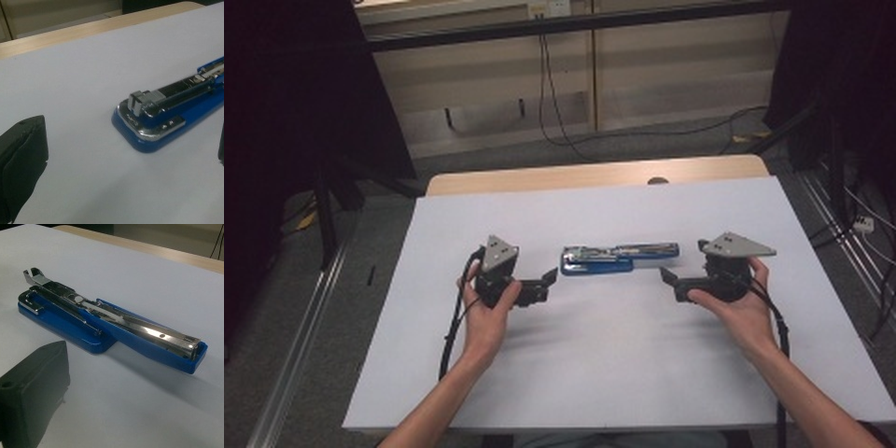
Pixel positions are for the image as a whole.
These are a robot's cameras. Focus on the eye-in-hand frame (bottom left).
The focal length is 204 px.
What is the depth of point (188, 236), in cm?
133.5
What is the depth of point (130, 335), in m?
0.159
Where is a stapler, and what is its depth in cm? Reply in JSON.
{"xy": [106, 322], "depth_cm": 17.0}
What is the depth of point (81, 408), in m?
0.147
